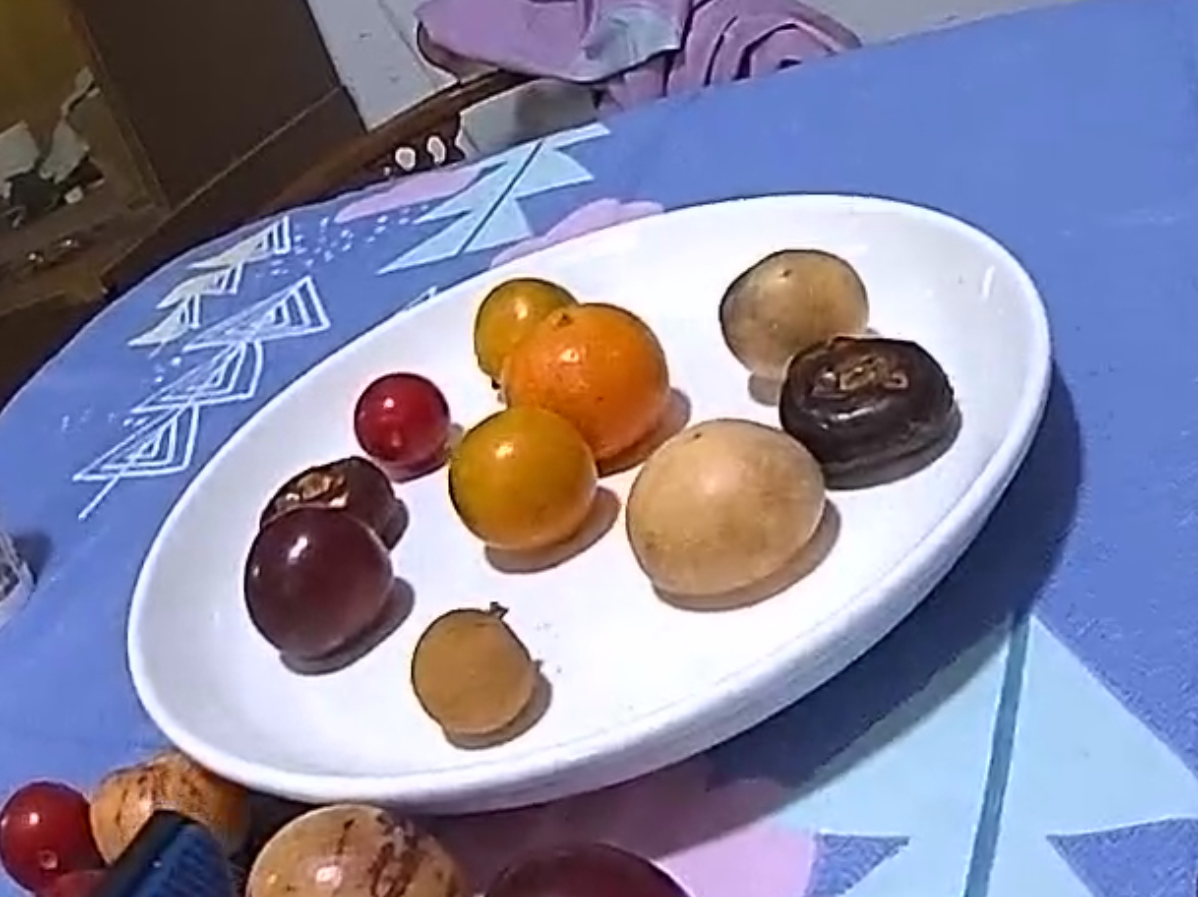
**In the image, to move the orange at (520, 473) to the white plate at (597, 650), is the direction down or up?**
down

**Do you think the orange at (520, 473) is too wide for the gripper fingers if they open to 20 millimetres?**
yes

